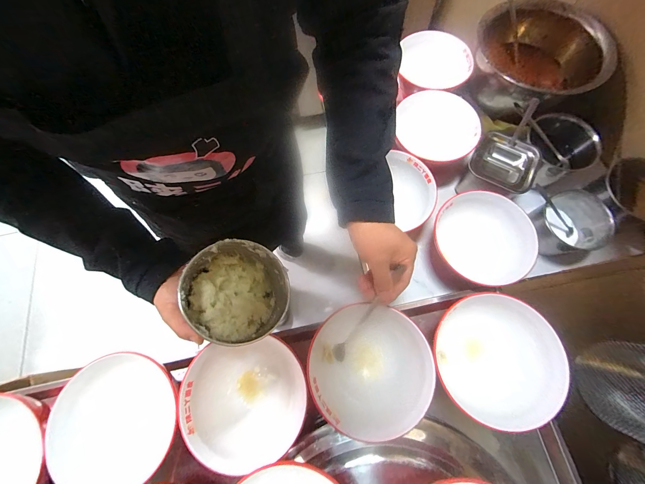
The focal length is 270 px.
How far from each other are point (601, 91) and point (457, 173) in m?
0.347

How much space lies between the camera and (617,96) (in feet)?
1.897

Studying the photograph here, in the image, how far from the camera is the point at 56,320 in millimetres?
1345

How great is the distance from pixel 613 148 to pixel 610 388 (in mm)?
502

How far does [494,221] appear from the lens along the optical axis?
513mm

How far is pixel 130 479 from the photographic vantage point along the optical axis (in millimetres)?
400

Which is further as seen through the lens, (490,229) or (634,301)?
(634,301)

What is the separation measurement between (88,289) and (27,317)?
0.329 m

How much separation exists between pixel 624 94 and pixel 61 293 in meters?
2.228

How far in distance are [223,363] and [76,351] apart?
1.485m

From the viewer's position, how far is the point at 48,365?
123.4 cm

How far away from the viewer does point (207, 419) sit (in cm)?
39.3

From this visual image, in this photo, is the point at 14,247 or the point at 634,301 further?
the point at 14,247

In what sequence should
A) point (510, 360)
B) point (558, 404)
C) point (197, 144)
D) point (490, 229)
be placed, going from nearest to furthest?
point (197, 144)
point (558, 404)
point (510, 360)
point (490, 229)

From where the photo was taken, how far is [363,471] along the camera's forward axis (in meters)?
0.386

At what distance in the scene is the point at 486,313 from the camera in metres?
0.437

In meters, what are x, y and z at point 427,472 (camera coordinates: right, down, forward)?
(0.143, 0.314, 0.375)

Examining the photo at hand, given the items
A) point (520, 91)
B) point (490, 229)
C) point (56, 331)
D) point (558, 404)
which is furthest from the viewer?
point (56, 331)

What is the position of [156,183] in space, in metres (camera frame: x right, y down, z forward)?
(-0.219, -0.077, 0.362)

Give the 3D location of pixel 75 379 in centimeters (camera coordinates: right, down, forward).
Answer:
(-35.9, 20.0, 39.9)

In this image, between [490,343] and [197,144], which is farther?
[490,343]

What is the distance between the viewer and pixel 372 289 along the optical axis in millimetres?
381

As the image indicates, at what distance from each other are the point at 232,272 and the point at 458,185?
512 mm
